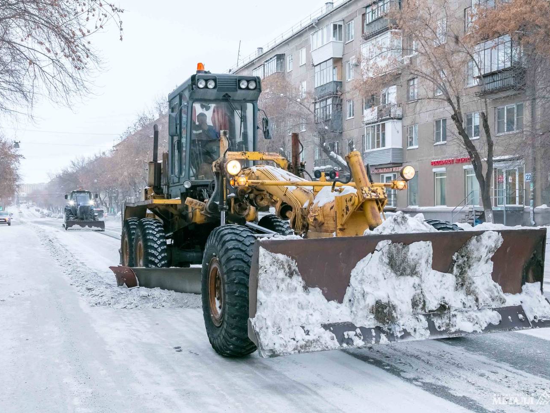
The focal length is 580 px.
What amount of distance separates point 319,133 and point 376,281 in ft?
82.0

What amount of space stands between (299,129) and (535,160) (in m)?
16.0

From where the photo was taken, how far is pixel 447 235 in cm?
472

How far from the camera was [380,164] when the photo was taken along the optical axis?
113 ft

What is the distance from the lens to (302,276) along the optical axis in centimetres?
444

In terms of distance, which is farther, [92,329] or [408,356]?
[92,329]

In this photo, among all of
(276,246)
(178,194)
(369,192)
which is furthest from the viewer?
(178,194)

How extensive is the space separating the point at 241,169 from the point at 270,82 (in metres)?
27.6

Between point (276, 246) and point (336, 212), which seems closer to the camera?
point (276, 246)

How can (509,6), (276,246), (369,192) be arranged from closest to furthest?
1. (276,246)
2. (369,192)
3. (509,6)

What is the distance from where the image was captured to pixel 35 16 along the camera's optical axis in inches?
419

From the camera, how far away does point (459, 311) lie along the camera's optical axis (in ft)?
15.3

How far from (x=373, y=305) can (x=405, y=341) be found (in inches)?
13.6

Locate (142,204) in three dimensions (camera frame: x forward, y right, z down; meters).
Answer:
(9.43, -2.14, -0.03)

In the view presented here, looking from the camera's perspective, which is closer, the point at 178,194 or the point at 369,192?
the point at 369,192

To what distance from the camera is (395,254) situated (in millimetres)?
4582

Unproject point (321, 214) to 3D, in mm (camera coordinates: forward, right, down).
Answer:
(5678, 449, 79)

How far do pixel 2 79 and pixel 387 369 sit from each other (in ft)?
42.9

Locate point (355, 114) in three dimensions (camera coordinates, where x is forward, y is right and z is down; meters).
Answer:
(36.96, 5.10, -5.84)

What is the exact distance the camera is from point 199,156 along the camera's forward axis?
26.9 feet

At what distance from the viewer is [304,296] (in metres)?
4.42

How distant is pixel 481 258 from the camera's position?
4878mm

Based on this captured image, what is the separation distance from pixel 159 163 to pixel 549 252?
39.1 ft
